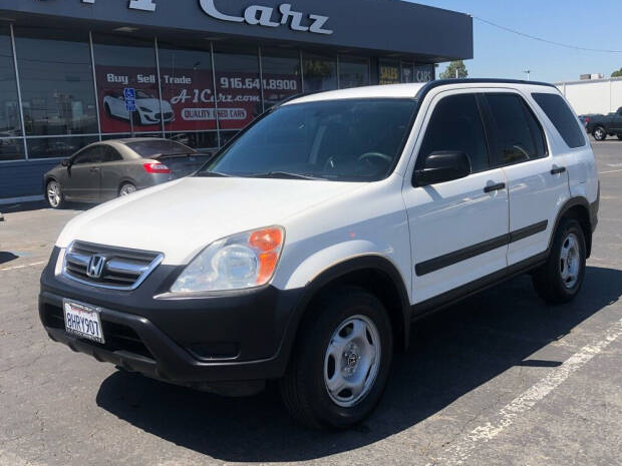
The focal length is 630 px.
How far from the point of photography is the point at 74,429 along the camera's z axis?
3550 mm

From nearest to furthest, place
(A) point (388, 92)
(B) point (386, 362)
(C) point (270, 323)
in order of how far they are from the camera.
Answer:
(C) point (270, 323), (B) point (386, 362), (A) point (388, 92)

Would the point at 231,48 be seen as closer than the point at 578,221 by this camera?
No

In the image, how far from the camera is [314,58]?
22.1 metres

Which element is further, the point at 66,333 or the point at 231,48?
the point at 231,48

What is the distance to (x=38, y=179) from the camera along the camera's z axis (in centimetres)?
1580

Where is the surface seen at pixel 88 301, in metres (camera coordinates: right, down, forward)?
(-1.12, 0.34, 3.27)

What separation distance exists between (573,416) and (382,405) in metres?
1.05

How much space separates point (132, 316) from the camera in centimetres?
305

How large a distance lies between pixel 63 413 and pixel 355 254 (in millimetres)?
1959

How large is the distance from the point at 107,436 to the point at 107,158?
30.6 ft

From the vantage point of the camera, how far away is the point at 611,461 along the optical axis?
2979 millimetres

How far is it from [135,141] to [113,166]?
0.62 m

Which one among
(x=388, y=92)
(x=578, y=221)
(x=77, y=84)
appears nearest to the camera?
(x=388, y=92)

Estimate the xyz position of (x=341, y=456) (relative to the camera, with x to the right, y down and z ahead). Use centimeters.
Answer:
(15, 110, 316)

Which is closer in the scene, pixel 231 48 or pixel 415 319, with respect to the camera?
pixel 415 319

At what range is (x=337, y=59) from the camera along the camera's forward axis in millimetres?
22826

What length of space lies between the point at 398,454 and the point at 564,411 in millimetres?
1042

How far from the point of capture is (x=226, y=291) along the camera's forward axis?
9.70 feet

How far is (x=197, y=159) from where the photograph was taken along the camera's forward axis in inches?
464

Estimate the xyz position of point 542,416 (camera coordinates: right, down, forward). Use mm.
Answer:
(1267, 1005, 3456)

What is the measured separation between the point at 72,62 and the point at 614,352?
15.4 m

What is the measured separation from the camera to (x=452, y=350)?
455cm
